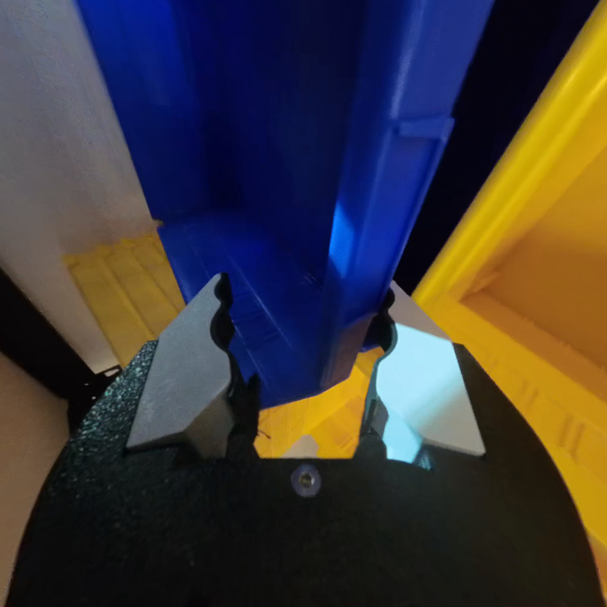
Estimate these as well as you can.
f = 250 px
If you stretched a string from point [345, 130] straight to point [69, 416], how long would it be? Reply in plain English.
Around 54.9 cm, point to point.
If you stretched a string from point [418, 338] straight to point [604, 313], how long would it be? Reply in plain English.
Around 14.5 cm, point to point.
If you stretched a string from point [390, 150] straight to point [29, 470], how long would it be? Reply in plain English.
Around 44.1 cm, point to point.
